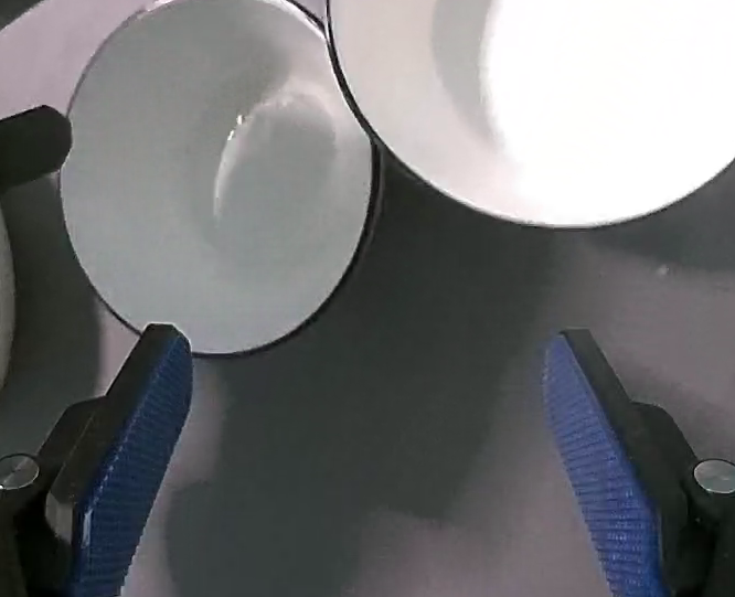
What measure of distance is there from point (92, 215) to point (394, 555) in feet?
0.536

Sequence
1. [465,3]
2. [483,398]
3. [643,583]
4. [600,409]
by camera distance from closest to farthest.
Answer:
1. [643,583]
2. [600,409]
3. [465,3]
4. [483,398]

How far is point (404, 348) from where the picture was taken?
0.770ft

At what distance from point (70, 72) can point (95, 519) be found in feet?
0.781

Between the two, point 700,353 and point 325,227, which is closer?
point 700,353

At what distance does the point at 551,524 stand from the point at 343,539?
0.077 meters

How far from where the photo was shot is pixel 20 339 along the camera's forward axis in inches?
11.23

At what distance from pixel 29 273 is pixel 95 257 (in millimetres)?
95

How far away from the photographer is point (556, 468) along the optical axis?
22.5cm

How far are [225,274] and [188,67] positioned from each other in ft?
0.238

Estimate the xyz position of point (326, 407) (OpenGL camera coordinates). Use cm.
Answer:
(-1.5, -4.0, -24.6)

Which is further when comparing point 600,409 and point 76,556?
point 600,409

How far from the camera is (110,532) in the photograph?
0.276 feet

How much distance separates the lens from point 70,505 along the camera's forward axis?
0.079 m

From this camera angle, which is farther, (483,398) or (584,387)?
(483,398)

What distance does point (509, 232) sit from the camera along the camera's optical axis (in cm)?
21.8

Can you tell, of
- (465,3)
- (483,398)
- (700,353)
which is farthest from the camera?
(483,398)

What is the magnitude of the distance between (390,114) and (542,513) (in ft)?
0.499

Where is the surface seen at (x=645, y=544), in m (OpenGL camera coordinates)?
(0.034, -0.032, -0.076)

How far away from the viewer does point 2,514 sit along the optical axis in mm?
76

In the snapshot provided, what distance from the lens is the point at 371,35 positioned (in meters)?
0.156

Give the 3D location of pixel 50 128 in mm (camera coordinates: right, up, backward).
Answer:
(-82, 41, -158)

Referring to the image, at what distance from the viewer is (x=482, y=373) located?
8.99 inches
